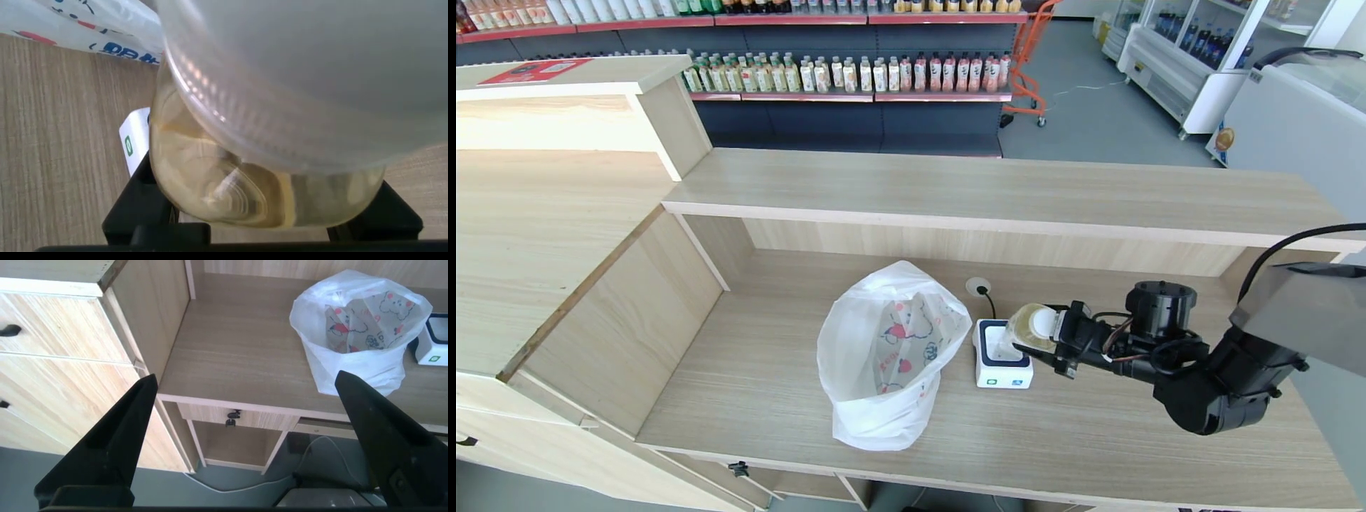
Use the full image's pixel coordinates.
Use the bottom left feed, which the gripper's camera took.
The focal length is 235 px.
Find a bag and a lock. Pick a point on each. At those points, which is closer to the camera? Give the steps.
Bag: pixel (357, 330), depth ≈ 59.0 cm
Lock: pixel (231, 418), depth ≈ 52.0 cm
Compare the depths: 52.0 < 59.0
Closer to the camera: lock
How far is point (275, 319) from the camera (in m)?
0.62
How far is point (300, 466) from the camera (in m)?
1.10
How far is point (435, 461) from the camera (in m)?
0.07
